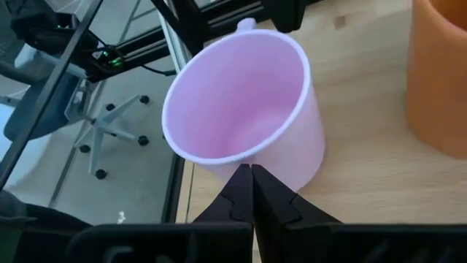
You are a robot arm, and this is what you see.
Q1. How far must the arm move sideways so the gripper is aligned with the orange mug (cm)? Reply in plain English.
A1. 7.9 centimeters to the right, roughly.

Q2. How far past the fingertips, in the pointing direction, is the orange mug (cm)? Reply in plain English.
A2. Roughly 0.9 centimeters.

